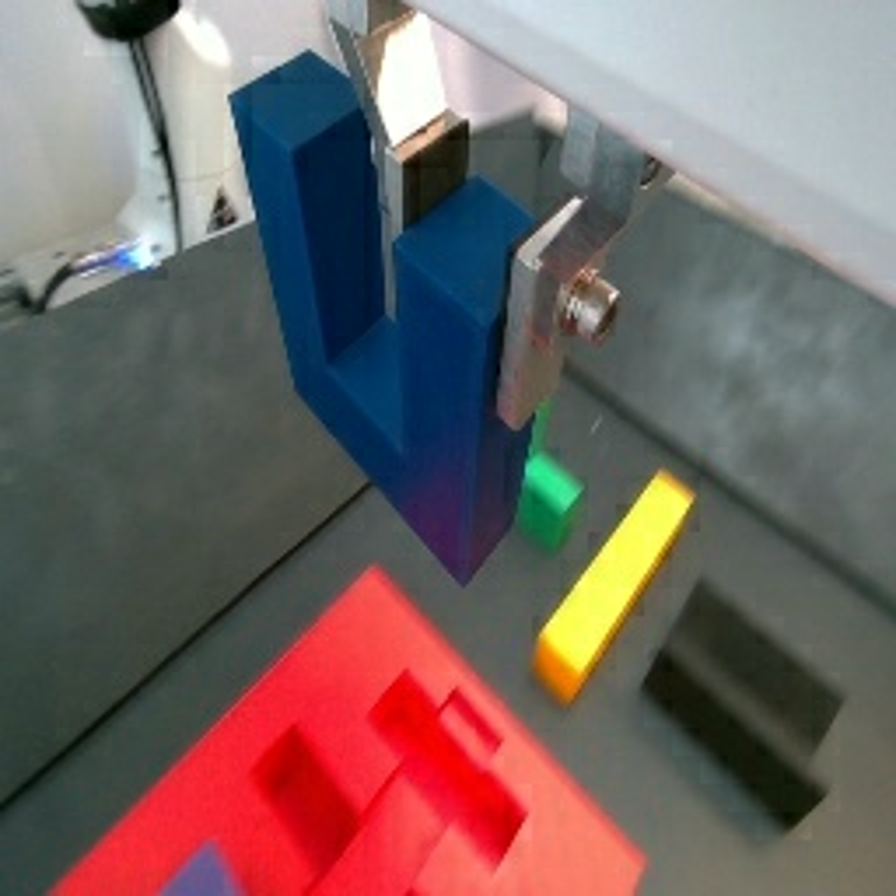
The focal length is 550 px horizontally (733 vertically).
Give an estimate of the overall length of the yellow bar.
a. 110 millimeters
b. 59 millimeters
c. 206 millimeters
c
